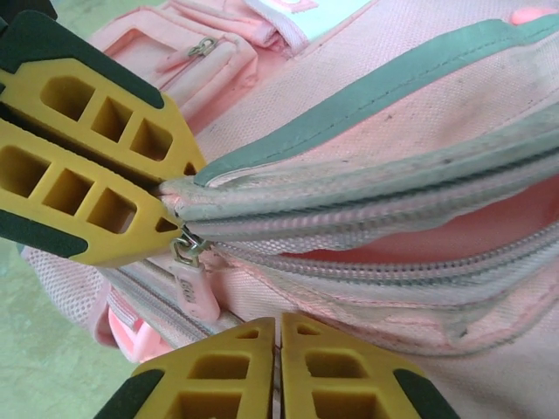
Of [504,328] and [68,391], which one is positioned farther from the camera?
[68,391]

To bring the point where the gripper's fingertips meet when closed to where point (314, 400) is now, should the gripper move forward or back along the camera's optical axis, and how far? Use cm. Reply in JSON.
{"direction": "back", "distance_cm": 3.6}

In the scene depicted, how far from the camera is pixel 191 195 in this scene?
0.09 m

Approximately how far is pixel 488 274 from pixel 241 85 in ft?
0.46

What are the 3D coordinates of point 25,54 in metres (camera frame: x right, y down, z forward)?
(-0.064, -0.039, 0.086)

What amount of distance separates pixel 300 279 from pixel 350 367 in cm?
2.6

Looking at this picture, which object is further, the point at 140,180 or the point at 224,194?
the point at 140,180

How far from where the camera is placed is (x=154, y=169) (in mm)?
100

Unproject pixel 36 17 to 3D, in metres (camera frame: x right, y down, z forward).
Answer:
(-0.063, -0.049, 0.089)

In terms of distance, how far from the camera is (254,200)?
77 mm

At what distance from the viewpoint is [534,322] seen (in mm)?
89

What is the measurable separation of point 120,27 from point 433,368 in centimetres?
25.0

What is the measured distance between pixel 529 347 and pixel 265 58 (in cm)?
17.0

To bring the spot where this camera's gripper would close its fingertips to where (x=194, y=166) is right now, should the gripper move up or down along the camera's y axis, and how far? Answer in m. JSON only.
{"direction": "up", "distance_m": 0.047}

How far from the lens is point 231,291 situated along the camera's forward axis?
0.11 meters

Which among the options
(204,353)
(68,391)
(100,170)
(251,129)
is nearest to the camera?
(204,353)

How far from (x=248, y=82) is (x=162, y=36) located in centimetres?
7.5

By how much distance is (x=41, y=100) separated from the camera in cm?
8.7

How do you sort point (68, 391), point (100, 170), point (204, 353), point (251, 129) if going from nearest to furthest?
point (204, 353) → point (100, 170) → point (251, 129) → point (68, 391)

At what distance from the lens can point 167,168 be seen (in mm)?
102

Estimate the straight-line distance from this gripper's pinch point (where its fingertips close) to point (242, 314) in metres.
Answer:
0.02

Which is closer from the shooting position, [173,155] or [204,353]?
[204,353]

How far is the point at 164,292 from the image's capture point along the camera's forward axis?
123 millimetres

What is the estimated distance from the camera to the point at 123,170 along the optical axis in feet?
0.33

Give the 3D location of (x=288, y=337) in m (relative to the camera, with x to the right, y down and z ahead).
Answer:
(0.003, 0.030, 0.078)

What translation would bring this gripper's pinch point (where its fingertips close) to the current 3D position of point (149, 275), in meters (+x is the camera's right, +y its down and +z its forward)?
(-0.047, -0.009, 0.030)
